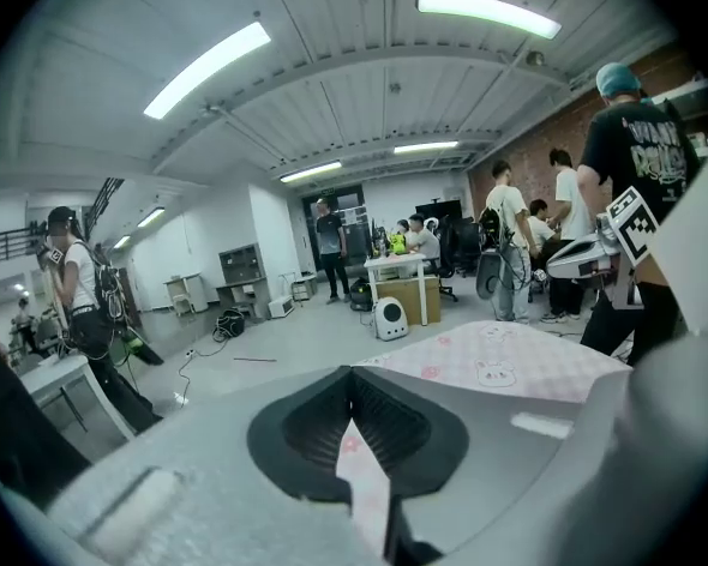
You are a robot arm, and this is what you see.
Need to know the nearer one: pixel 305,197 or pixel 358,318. It's pixel 358,318.
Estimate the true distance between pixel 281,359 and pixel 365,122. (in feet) That's roughly 11.2 ft.
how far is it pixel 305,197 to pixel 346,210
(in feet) 4.1 ft or so.
